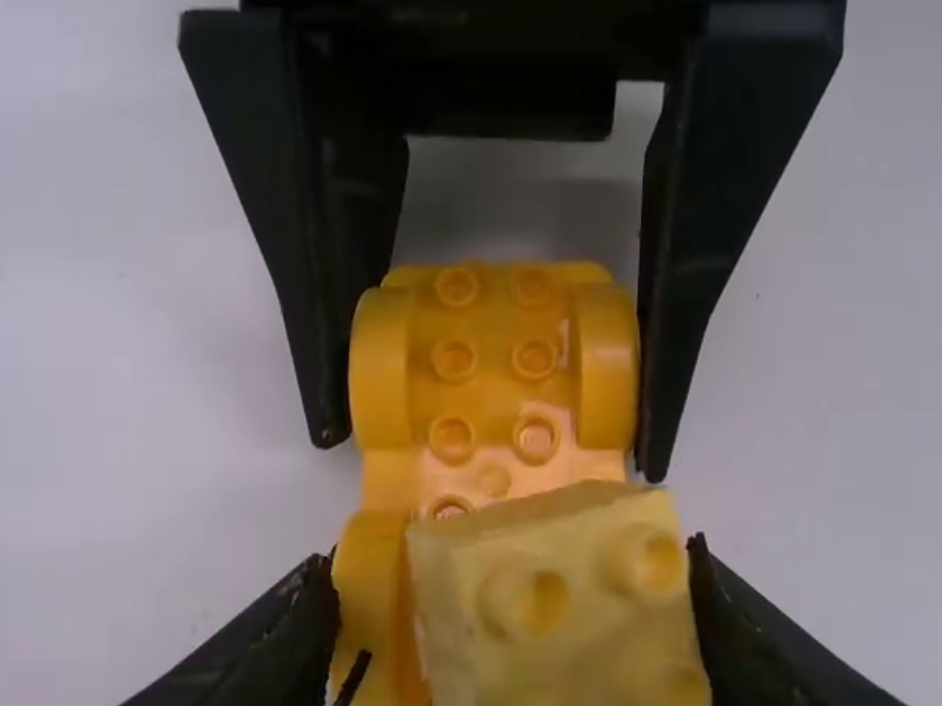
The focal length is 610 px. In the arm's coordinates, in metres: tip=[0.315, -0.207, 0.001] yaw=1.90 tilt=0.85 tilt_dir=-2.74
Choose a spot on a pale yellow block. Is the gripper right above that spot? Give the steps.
Pale yellow block: pixel (559, 630)
Spot straight below the gripper: (496, 589)
Gap right in the picture ≈ 0.009 m
Gap up in the picture ≈ -0.006 m
Picture right, in the arm's axes = (cos(yaw), sin(yaw)) = (cos(1.90), sin(1.90)) = (-0.323, 0.946)
Picture up, in the arm's axes = (-sin(yaw), cos(yaw)) = (-0.946, -0.323)
Move = gap right × picture right + gap up × picture up = 0.009 × (-0.323, 0.946) + (-0.006) × (-0.946, -0.323) = (0.003, 0.010) m
Goal = tip + move = (0.315, -0.207) + (0.003, 0.010) = (0.318, -0.197) m
Length of the move = √(0.003² + 0.010²) = 0.010 m
Lined up (within 0.02 m)? 0.010 < 0.02, so yes
